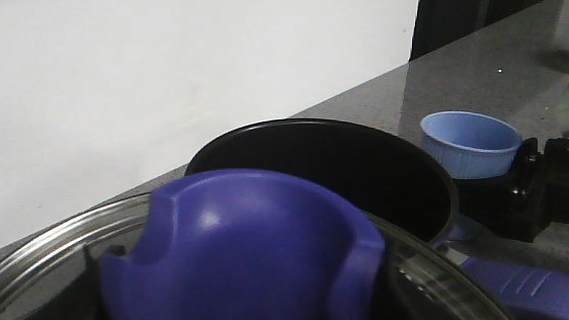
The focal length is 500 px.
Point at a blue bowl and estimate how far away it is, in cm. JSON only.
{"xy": [241, 291], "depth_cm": 10.5}
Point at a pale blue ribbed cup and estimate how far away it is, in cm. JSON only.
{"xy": [473, 152], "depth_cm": 44.0}
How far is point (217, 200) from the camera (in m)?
0.117
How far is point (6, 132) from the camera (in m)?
0.436
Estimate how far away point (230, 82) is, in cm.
59.2
